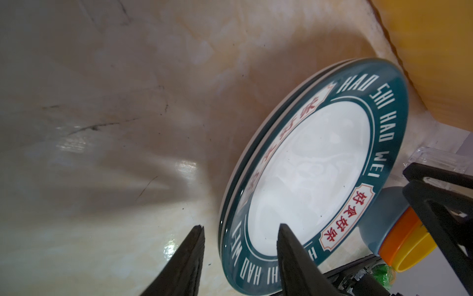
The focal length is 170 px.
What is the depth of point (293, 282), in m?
0.07
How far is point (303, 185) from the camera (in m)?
0.15
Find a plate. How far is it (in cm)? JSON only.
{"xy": [314, 165], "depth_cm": 14.1}
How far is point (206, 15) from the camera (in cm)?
7.6
